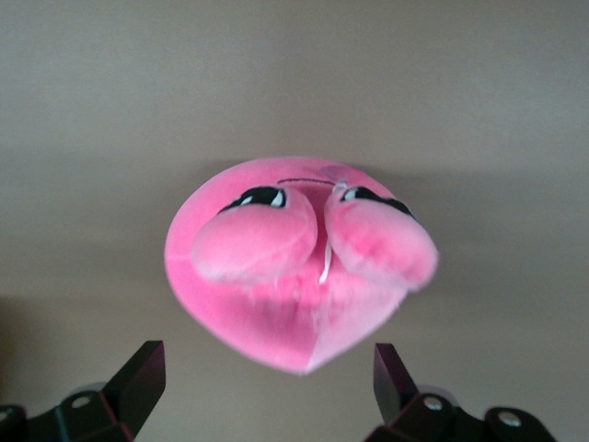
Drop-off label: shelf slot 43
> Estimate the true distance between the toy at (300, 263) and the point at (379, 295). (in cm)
around 7.6 cm
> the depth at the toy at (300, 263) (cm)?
around 15.9 cm
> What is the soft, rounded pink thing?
A plush toy.
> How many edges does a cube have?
A cube has twelve edges.
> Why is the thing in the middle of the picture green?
It's actually pink, not green.
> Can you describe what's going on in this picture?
A pink plush toy with an embroidered face sits alone against a plain greyish-beige surface. Two dark gripper fingers reach in from the bottom corners, one on either side. Nothing else stands out around it.
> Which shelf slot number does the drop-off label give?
The label gives shelf slot 43.
